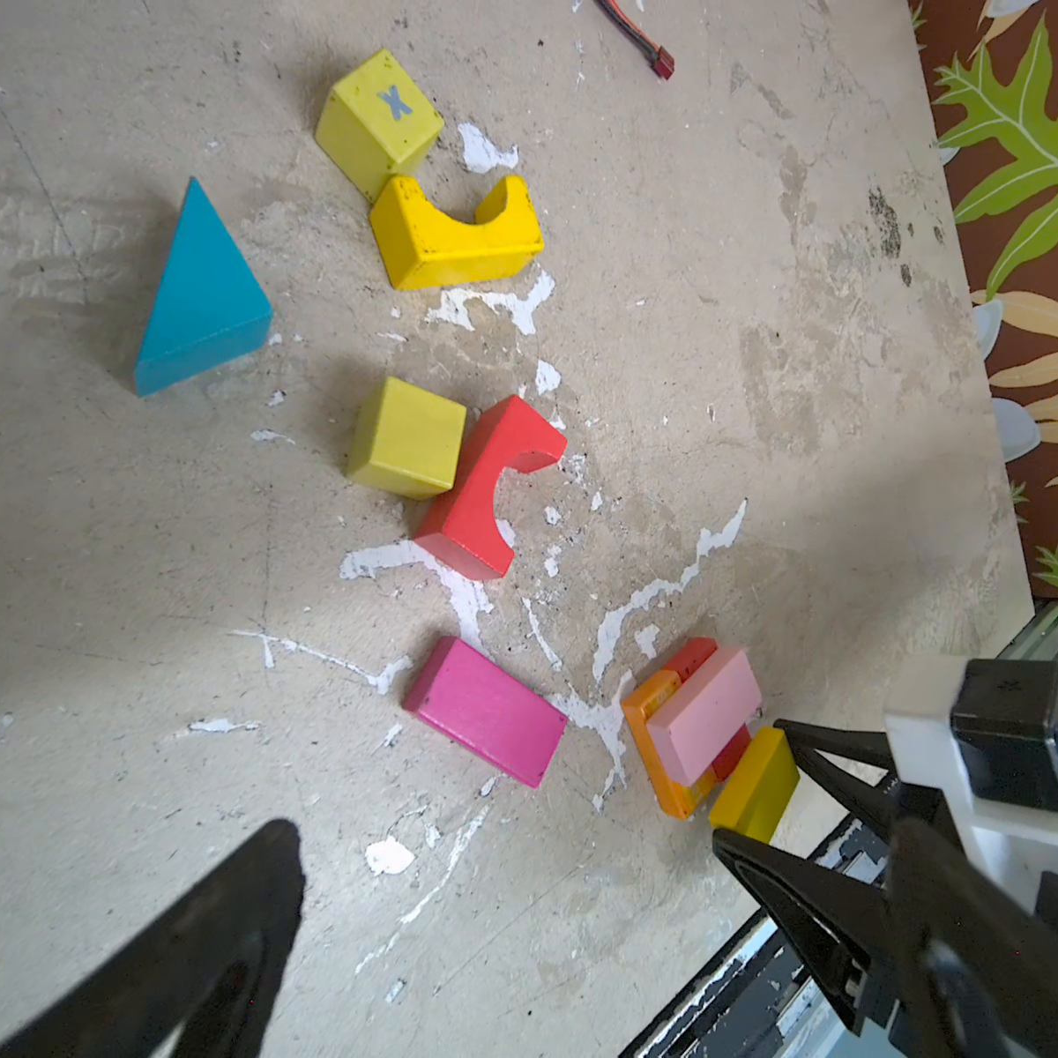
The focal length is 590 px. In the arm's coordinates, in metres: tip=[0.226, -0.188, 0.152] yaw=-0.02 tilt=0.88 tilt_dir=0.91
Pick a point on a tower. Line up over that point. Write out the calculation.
Tower: pixel (696, 724)
Going straight down, the gripper lands at: (345, 748)
Error right in the image ≈ 0.143 m
Error up in the image ≈ 0.001 m
Image right, in the arm's axes = (cos(yaw), sin(yaw)) = (cos(-0.02), sin(-0.02)) = (1.000, -0.020)
Image up, in the arm's axes = (-sin(yaw), cos(yaw)) = (0.020, 1.000)
Move = error right * image right + error up * image up = 0.143 * (1.000, -0.020) + 0.001 * (0.020, 1.000) = (0.143, -0.002) m
New position = tip + move = (0.226, -0.188) + (0.143, -0.002) = (0.369, -0.190) m
Length of the move = sqrt(0.143^2 + (-0.002)^2) = 0.143 m
Lined up already (within 0.02 m)? 0.143 >= 0.02, so no
